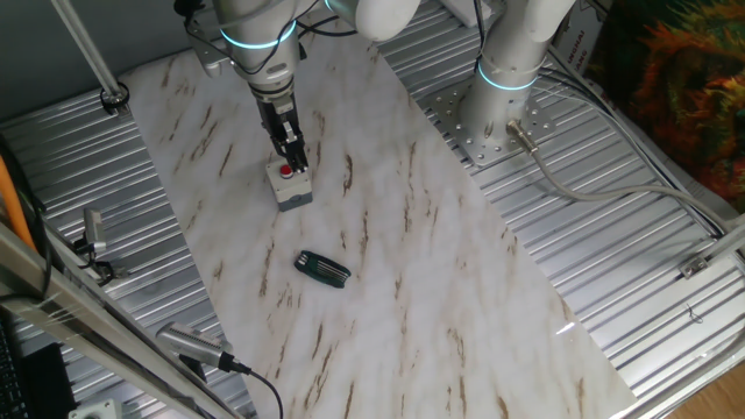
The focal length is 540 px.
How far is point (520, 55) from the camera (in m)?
1.01
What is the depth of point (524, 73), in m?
1.06
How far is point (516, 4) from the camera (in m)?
0.92
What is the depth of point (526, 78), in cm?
107.3
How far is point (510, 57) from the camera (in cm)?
102.1
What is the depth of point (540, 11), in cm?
90.2
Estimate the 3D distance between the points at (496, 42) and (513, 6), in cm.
9.5
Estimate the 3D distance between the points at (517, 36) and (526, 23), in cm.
4.0
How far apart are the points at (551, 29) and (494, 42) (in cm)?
10.6
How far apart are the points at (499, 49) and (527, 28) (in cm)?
8.1
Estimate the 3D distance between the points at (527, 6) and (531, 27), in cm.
4.9
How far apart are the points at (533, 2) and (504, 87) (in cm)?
22.1
